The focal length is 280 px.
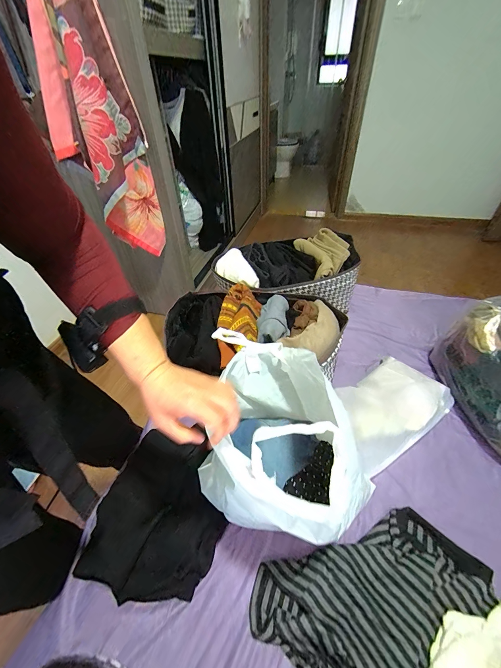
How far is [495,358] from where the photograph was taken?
63.2cm

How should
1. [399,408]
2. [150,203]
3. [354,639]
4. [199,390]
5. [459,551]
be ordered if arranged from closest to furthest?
[199,390]
[354,639]
[459,551]
[399,408]
[150,203]

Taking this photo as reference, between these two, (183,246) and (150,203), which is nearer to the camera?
(150,203)

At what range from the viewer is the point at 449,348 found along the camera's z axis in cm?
75.5

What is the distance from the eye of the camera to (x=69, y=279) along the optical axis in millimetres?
334

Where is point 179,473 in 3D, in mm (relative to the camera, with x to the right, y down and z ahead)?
(-147, 290, 577)

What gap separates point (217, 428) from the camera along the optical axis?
32.6cm

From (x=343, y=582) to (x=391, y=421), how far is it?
1.139ft

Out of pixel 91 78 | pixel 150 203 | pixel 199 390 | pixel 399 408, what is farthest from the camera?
pixel 150 203

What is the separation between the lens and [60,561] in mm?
525

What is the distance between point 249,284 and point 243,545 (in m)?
0.636

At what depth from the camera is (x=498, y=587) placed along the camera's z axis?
18.47 inches

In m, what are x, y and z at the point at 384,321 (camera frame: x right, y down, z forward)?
(0.479, -0.046, 0.997)

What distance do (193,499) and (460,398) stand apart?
2.245ft

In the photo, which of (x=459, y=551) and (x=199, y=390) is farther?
(x=459, y=551)

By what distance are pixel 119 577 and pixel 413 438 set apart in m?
0.660

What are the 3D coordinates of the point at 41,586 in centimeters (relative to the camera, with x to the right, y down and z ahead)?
(-36.4, 44.0, 48.5)

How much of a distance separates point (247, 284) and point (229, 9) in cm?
214.0

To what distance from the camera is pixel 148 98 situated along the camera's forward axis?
39.56 inches

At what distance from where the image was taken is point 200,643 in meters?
0.441

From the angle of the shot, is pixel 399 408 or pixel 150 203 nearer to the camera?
pixel 399 408

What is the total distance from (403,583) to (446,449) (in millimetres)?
319

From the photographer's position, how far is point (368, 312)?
103.8cm
